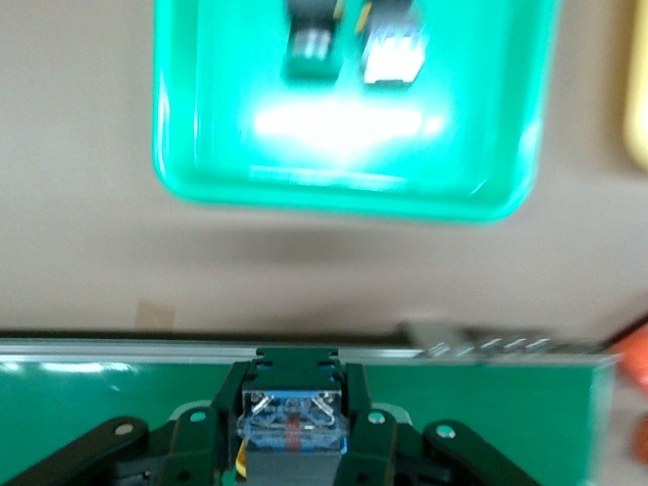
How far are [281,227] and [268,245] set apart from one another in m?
0.017

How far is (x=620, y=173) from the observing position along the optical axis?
0.282m

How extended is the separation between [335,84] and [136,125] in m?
0.147

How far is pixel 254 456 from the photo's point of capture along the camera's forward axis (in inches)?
4.82

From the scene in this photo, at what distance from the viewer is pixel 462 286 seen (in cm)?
29.7

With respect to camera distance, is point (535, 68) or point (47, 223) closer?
point (535, 68)

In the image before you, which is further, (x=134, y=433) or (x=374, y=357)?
(x=374, y=357)

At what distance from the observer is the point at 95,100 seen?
0.929 feet

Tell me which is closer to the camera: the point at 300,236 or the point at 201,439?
the point at 201,439

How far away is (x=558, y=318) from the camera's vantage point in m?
0.299

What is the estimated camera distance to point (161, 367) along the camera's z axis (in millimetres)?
238

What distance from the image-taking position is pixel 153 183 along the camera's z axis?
11.44 inches

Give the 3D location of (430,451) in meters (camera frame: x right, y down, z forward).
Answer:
(0.028, 0.056, 0.104)

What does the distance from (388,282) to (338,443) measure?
0.593 feet

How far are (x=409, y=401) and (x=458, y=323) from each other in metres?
0.088

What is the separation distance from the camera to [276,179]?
28.6cm

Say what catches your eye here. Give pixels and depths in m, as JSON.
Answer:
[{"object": "button", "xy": [294, 431], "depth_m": 0.123}]

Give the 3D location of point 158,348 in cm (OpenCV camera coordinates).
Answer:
(-10.4, 6.6, 24.8)
